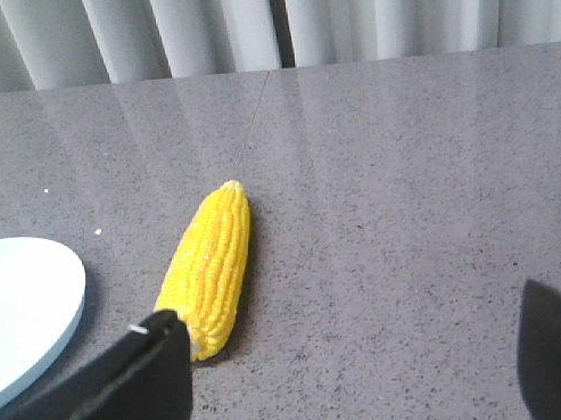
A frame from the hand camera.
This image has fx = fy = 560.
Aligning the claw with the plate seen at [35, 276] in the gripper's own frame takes 249 millimeters left and 146 millimeters down.
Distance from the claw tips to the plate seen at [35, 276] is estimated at 411 millimeters.
